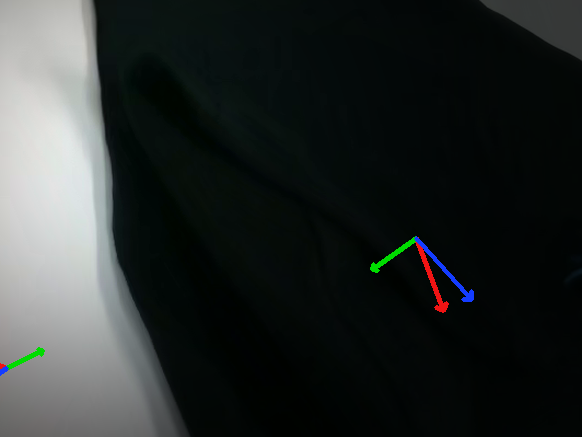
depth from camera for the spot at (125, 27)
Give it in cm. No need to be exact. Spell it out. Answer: twenty-six centimetres
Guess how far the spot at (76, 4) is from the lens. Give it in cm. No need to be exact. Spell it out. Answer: twenty-five centimetres
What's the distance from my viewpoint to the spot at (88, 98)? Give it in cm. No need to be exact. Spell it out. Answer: twenty-three centimetres
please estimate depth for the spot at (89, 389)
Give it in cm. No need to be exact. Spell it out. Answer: eighteen centimetres
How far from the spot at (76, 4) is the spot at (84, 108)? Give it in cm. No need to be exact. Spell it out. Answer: five centimetres
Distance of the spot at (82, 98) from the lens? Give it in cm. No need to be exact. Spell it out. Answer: twenty-three centimetres
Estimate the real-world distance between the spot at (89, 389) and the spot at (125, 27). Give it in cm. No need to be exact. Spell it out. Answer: fourteen centimetres
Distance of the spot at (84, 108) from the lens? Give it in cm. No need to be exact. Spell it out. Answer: twenty-three centimetres
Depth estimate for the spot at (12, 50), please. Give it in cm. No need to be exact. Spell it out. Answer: twenty-two centimetres
